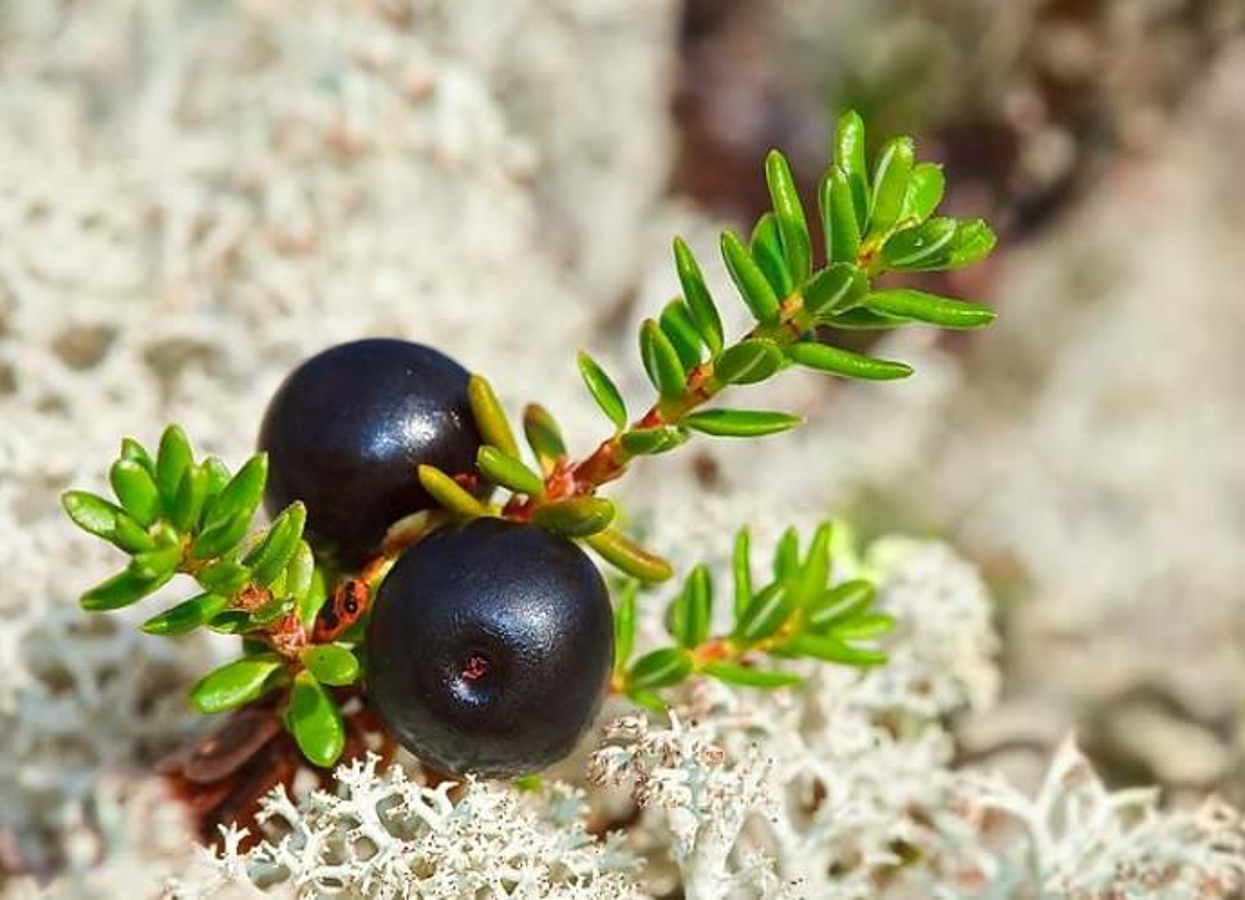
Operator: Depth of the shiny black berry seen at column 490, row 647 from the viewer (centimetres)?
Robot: I'd estimate 7.2 centimetres.
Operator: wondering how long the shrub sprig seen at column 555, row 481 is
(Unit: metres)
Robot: Approximately 0.030 metres.
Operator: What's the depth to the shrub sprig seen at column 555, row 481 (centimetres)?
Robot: It's about 7.7 centimetres away.
